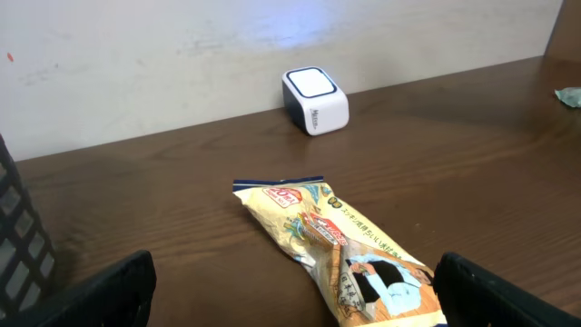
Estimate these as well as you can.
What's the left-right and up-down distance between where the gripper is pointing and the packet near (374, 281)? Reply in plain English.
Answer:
In the wrist camera view, aligning the jaws with the packet near (374, 281) takes a move of 6 centimetres to the right and 9 centimetres down.
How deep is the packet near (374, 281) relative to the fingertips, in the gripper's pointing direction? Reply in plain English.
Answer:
The axial distance from the jaws to the packet near (374, 281) is 8 centimetres.
